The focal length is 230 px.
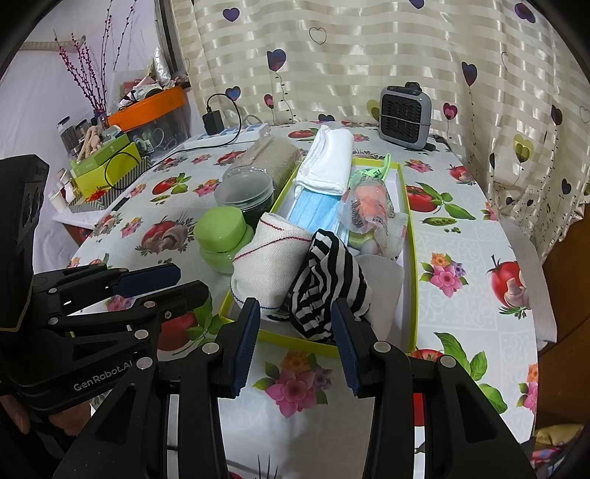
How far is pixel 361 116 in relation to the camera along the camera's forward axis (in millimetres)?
538

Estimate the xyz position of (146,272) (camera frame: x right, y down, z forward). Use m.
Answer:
(-0.111, 0.019, 0.144)

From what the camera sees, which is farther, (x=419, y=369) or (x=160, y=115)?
(x=160, y=115)

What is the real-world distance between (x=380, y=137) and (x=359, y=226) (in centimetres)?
41.1

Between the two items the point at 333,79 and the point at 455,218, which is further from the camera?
the point at 333,79

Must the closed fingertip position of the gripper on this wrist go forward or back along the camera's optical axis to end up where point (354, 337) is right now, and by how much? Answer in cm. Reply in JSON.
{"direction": "back", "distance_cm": 4.4}

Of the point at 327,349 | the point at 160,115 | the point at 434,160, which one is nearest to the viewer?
the point at 327,349

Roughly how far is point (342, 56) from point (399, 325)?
0.598 m

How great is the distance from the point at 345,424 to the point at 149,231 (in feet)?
1.243

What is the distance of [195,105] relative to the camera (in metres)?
0.626

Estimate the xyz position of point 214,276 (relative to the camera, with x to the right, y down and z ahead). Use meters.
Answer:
(-0.088, 0.033, 0.242)

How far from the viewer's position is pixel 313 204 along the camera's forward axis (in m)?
0.213

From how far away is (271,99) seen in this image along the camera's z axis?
0.565m

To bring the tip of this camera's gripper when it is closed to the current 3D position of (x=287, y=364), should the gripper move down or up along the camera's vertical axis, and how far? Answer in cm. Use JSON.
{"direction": "down", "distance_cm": 6.0}

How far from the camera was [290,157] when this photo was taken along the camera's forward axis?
1.068 ft

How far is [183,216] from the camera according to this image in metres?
0.337

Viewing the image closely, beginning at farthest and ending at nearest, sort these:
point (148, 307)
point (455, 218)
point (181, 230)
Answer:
point (181, 230) > point (455, 218) > point (148, 307)

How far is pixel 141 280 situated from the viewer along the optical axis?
0.141 metres

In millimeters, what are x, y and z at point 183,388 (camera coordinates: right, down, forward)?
(-35, 44, 55)

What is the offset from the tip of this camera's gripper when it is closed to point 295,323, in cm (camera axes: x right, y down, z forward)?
(0.0, 2.0, 3.3)

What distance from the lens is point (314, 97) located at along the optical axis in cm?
52.3

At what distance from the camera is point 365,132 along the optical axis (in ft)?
1.653

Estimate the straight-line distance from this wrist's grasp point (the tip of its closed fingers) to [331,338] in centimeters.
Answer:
4.1

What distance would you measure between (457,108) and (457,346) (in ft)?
1.985

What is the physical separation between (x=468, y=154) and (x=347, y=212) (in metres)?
0.567

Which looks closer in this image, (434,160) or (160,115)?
(434,160)
